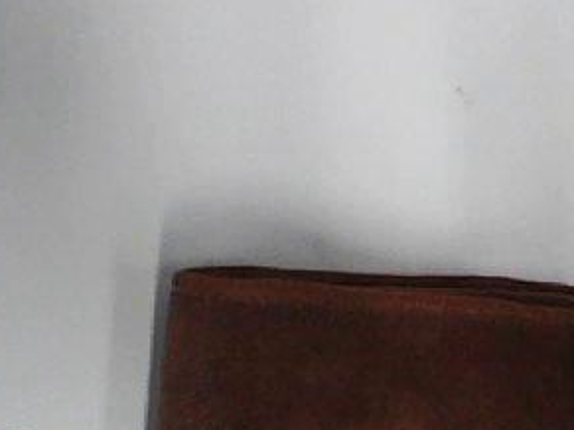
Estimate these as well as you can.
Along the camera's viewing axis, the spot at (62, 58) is 24.1 cm out.
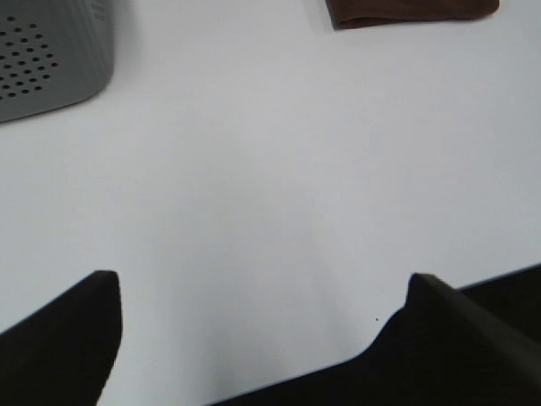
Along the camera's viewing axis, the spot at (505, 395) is 7.9 cm out.
